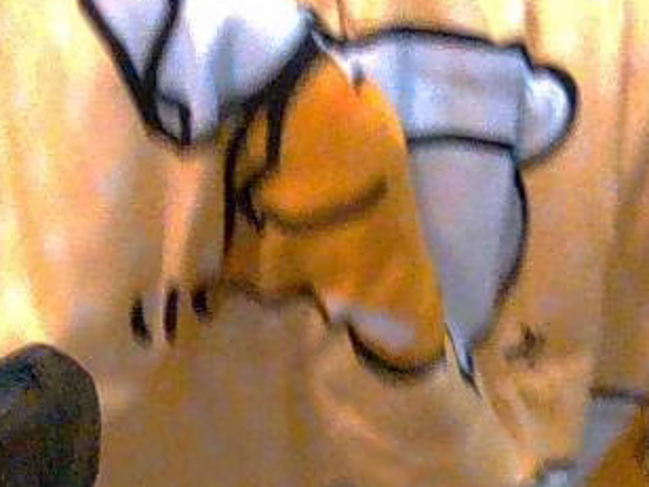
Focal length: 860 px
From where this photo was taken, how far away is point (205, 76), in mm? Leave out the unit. 263
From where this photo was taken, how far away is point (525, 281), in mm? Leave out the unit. 365
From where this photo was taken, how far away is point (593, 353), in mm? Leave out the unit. 398
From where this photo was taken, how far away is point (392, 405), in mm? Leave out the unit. 352
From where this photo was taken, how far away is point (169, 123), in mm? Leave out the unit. 267
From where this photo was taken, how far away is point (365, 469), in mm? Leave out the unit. 384
